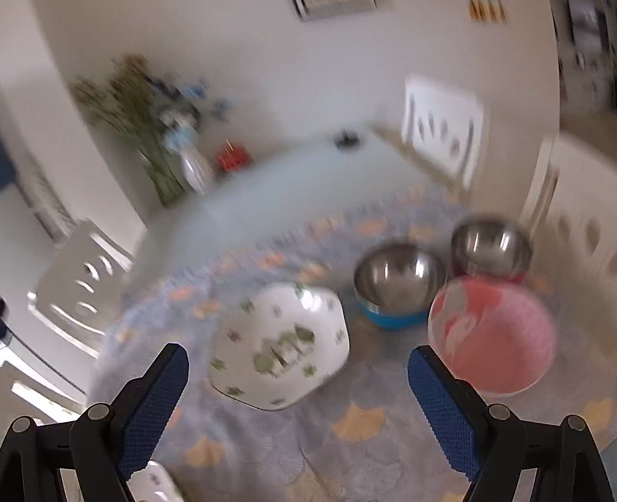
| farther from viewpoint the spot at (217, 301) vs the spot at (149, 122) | The spot at (149, 122) |
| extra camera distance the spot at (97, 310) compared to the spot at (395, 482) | 39.5 cm |
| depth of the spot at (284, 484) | 25.1 cm |
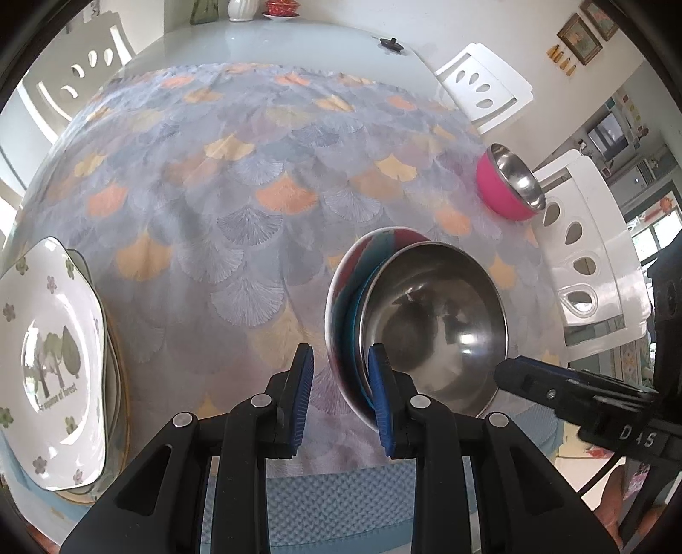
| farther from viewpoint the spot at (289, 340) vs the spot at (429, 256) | The spot at (289, 340) |
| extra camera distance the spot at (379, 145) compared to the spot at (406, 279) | 13.6 cm |
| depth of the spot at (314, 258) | 21.5 cm |
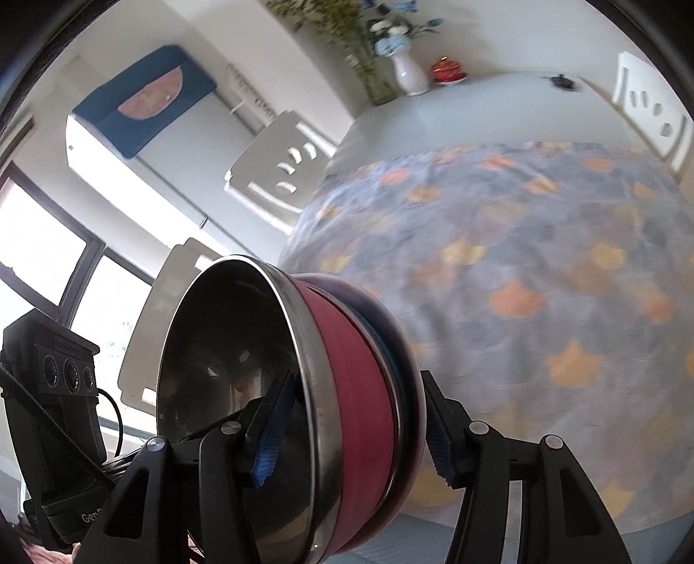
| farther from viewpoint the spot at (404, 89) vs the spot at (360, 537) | The spot at (404, 89) |
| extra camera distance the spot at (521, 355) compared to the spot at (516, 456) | 15.4 cm |
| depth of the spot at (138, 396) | 36.5 cm |
